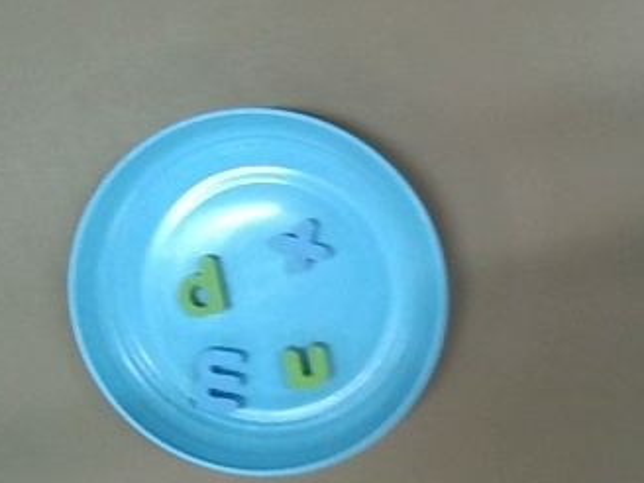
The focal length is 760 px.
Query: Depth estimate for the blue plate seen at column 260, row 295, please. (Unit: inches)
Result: 16.8
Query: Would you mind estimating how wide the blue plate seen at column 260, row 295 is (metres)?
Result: 0.200
